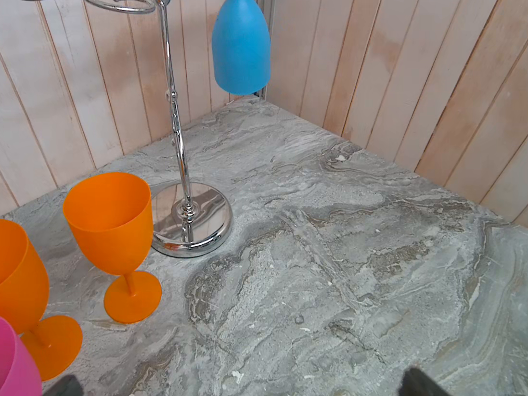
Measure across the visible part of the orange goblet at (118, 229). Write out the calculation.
True span ≈ 18.4 cm
Opposite edges: (95, 176), (154, 309)
Span in pixels = √((154 - 95)² + (309 - 176)²) = 145 px
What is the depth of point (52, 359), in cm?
37.6
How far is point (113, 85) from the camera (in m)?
0.609
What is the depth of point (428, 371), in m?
0.389
